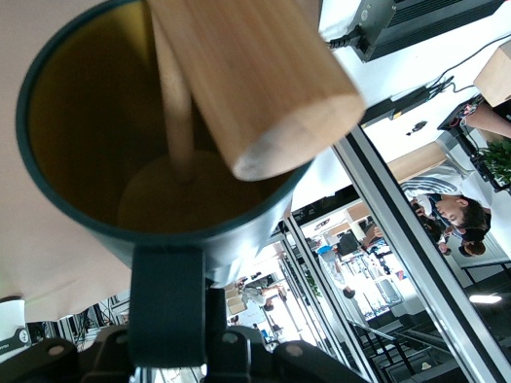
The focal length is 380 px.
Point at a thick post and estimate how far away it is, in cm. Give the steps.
Pixel: (255, 52)
Opposite edges: (182, 69), (303, 10)
Span in the image = sqrt((303 - 182)**2 + (69 - 10)**2) = 135 px
True span ~ 2.2 cm
Distance from the camera = focal length * true span / span in the image = 380 * 2.2 / 135 = 6.2 cm
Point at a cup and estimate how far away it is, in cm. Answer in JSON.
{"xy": [127, 129], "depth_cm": 14.9}
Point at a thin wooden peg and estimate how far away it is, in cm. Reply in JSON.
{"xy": [173, 100], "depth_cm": 10.8}
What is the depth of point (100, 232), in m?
0.085
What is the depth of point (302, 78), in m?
0.055
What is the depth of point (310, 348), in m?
0.111
